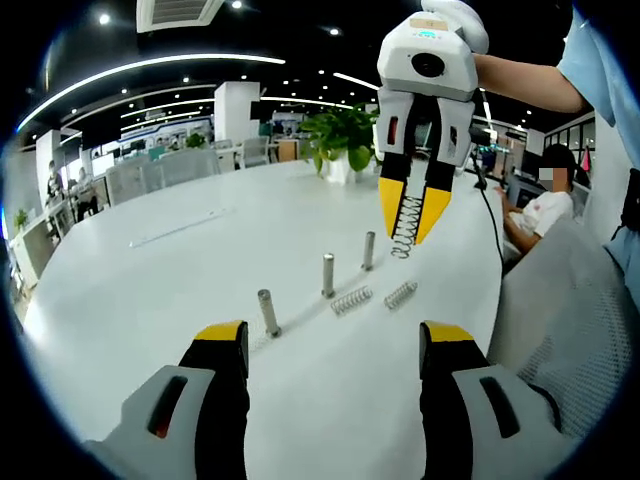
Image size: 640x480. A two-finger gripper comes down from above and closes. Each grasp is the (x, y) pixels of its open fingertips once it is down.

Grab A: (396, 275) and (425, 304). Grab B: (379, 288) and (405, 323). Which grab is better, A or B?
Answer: A

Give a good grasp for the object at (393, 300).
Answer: [[379, 309], [419, 282]]

